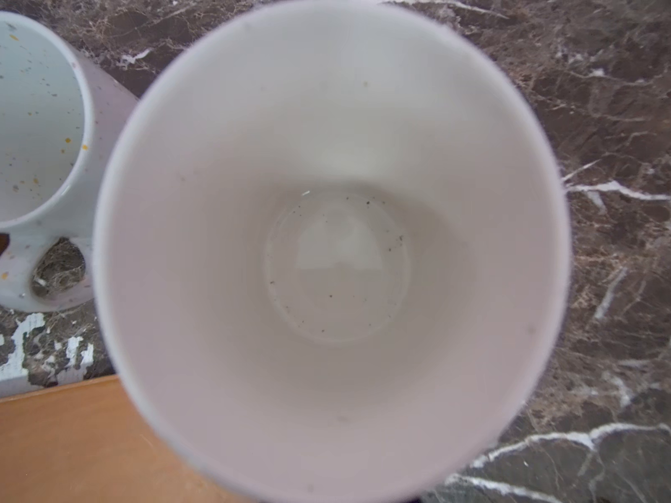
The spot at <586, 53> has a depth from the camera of 221 mm.
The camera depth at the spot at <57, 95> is 168 mm.
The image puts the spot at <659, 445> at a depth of 195 mm.
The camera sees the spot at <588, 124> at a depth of 216 mm.
